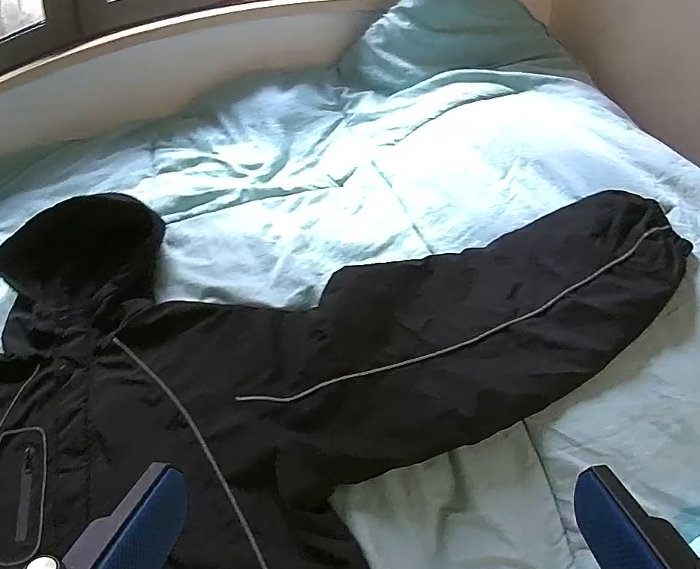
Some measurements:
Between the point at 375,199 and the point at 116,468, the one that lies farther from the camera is the point at 375,199.
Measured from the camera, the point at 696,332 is 35.2cm away.
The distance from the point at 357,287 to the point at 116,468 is 31.7cm.
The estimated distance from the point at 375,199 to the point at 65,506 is 53.9cm.
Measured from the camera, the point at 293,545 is 33.6cm away.
